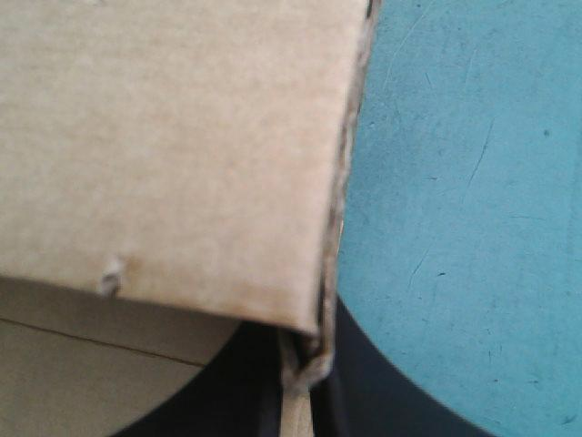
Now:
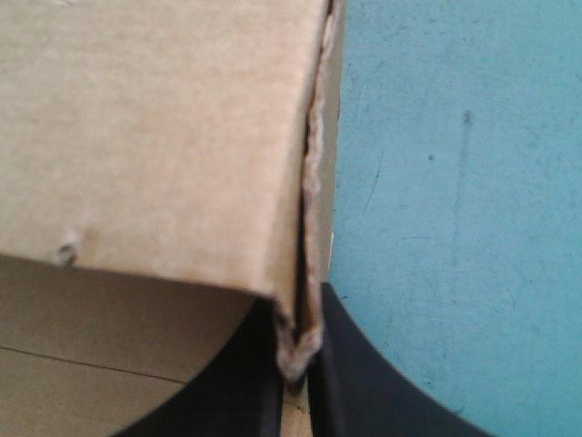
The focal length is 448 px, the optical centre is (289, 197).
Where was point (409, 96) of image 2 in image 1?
[524, 66]
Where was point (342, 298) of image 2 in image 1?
[438, 275]
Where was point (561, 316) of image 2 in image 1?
out of view
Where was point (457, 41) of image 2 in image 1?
[577, 16]
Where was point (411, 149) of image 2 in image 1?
[524, 122]
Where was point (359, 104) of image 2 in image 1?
[468, 69]
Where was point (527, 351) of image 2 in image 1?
out of view
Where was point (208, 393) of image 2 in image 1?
on the gripper
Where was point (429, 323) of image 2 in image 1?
[539, 314]
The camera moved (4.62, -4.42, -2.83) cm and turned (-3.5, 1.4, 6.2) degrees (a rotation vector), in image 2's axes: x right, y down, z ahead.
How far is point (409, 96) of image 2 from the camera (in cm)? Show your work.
In image 1: (524, 66)
Lens distortion: small
With the camera's turn undone = (524, 66) rotated by (3.5, -1.4, -6.2) degrees = (498, 13)
Parallax in x = 498 - 409 = 89 px
Pixels from centre = 498 - 289 = 209 px
Depth = (focal length * move right - pixels from centre * move ahead) / parallax = (448 * 4.62 - 209 * (-2.83)) / 89 = (2069.76 - (-591.47)) / 89 = 2661.23 / 89 = 29.9 cm
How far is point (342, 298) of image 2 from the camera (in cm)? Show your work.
In image 1: (438, 275)
Lens distortion: small
With the camera's turn undone = (438, 275) rotated by (3.5, -1.4, -6.2) degrees = (431, 231)
Parallax in x = 431 - 342 = 89 px
Pixels from centre = 431 - 289 = 142 px
Depth = (focal length * move right - pixels from centre * move ahead) / parallax = (448 * 4.62 - 142 * (-2.83)) / 89 = (2069.76 - (-401.86)) / 89 = 2471.62 / 89 = 27.8 cm
